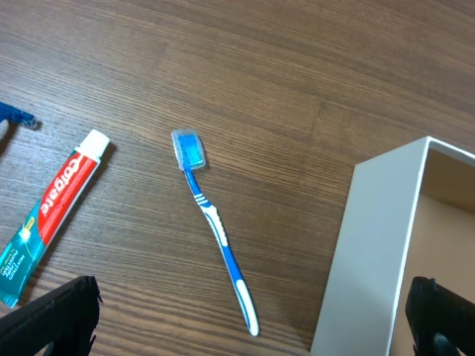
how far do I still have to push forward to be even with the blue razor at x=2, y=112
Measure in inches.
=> 7.1 inches
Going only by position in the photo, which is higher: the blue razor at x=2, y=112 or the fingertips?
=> the blue razor at x=2, y=112
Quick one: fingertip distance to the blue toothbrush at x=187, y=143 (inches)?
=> 8.1 inches
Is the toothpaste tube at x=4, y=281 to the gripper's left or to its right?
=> left
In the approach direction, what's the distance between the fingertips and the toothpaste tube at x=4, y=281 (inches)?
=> 4.2 inches
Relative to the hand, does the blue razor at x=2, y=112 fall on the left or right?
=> left
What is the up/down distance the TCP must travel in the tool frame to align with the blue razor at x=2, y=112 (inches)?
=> 0.3 inches up
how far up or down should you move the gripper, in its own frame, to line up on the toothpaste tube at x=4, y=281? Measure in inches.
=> 3.9 inches down
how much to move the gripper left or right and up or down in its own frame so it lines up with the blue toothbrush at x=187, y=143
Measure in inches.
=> 2.3 inches left, 1.0 inches down
